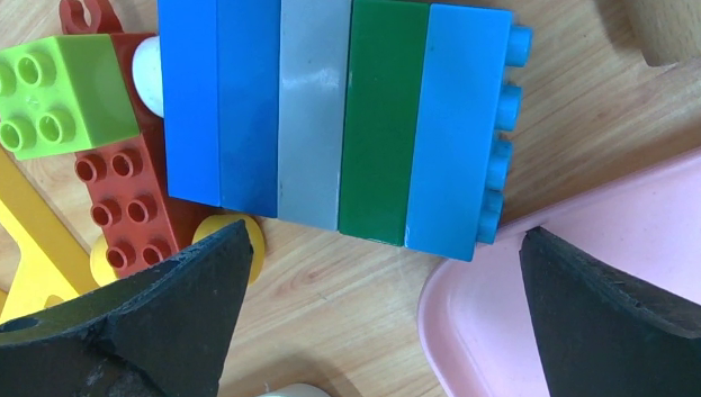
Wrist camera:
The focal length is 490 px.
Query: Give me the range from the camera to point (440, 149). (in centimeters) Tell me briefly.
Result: Roughly 12.0 centimetres.
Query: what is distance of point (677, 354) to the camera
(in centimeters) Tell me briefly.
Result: About 6.8 centimetres.
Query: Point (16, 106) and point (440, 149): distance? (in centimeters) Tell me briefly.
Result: Around 12.2 centimetres, point to point.
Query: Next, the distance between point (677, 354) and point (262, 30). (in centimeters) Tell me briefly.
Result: 11.4 centimetres or so.
